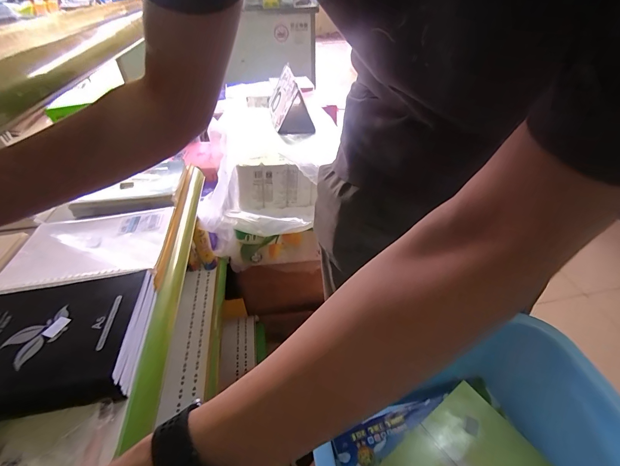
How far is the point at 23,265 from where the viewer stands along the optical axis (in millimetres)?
420

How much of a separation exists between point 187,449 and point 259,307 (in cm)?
92.4

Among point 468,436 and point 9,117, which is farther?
point 468,436

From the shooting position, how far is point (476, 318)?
0.163 meters

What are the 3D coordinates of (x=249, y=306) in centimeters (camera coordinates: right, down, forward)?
(-20.8, 25.1, 105.2)

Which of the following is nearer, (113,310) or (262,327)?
(113,310)

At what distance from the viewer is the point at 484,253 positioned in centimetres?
16.4

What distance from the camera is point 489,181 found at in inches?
6.93

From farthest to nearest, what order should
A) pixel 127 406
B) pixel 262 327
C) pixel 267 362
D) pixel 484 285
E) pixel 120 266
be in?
pixel 262 327
pixel 120 266
pixel 127 406
pixel 267 362
pixel 484 285

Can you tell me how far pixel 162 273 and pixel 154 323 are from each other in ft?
0.249

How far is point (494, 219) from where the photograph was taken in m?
0.165

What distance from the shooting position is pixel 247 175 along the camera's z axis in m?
0.792

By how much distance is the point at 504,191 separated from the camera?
165 mm

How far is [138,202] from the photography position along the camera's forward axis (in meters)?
0.527

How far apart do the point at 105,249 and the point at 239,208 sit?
44.3cm

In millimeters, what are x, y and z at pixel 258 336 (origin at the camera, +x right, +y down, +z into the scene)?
(-172, 346, 1026)

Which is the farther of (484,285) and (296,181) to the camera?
(296,181)

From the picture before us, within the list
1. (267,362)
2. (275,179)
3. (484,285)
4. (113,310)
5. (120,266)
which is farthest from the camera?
(275,179)

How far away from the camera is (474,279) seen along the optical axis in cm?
16.3

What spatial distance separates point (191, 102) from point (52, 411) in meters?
0.329

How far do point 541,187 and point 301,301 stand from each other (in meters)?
1.005

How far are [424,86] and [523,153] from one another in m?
0.130

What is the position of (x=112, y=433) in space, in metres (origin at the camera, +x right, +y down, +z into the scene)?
(-0.182, 0.183, 0.281)
